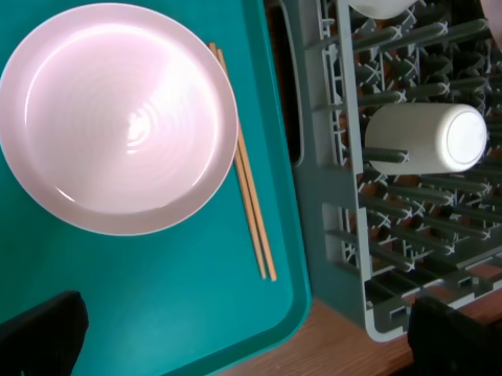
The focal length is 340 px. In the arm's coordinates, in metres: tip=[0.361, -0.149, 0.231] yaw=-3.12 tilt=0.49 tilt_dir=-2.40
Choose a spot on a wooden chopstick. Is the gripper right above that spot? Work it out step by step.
Wooden chopstick: pixel (246, 181)
Going straight down, the gripper lands at: (154, 192)
Gap right in the image: about 0.090 m
Gap up in the image: about 0.007 m
Image right, in the arm's axes = (cos(yaw), sin(yaw)) = (cos(-3.12), sin(-3.12)) = (-1.000, -0.022)
Image up, in the arm's axes = (-sin(yaw), cos(yaw)) = (0.022, -1.000)
Move = gap right * image right + gap up * image up = 0.090 * (-1.000, -0.022) + 0.007 * (0.022, -1.000) = (-0.090, -0.009) m
Goal = tip + move = (0.361, -0.149) + (-0.090, -0.009) = (0.271, -0.158) m
Distance to move = sqrt((-0.090)^2 + (-0.009)^2) = 0.090 m
Lined up (within 0.02 m)? 0.090 >= 0.02, so no
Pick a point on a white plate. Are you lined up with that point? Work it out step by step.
White plate: pixel (118, 120)
Going straight down, the gripper lands at: (154, 192)
Gap right in the image: about -0.027 m
Gap up in the image: about 0.063 m
Image right, in the arm's axes = (cos(yaw), sin(yaw)) = (cos(-3.12), sin(-3.12)) = (-1.000, -0.022)
Image up, in the arm's axes = (-sin(yaw), cos(yaw)) = (0.022, -1.000)
Move = gap right * image right + gap up * image up = -0.027 * (-1.000, -0.022) + 0.063 * (0.022, -1.000) = (0.028, -0.062) m
Goal = tip + move = (0.361, -0.149) + (0.028, -0.062) = (0.389, -0.211) m
Distance to move = sqrt(0.028^2 + (-0.062)^2) = 0.068 m
Lined up (within 0.02 m)? 0.068 >= 0.02, so no
